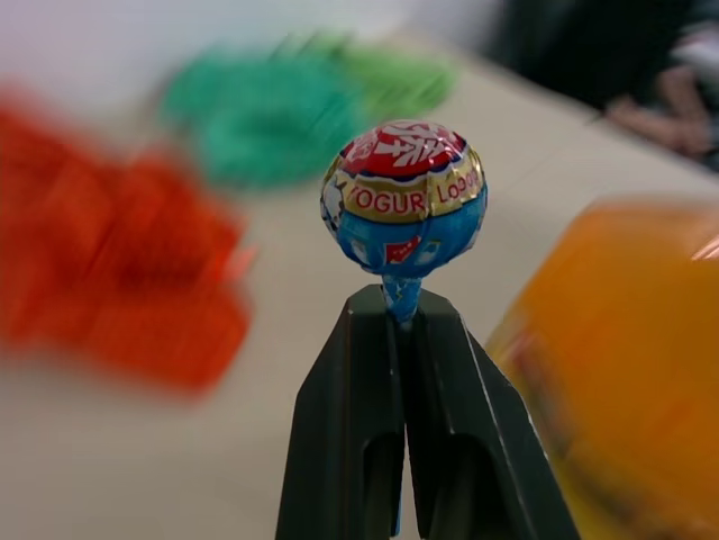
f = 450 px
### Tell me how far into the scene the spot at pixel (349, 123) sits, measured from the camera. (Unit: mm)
Approx. 491 mm

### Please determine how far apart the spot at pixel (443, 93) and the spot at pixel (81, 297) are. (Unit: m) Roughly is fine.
Approx. 0.52 m

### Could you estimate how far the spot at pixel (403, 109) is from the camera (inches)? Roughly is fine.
Approx. 23 in

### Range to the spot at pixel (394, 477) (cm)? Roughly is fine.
Approx. 6 cm

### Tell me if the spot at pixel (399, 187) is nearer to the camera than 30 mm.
No

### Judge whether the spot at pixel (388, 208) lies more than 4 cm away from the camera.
Yes

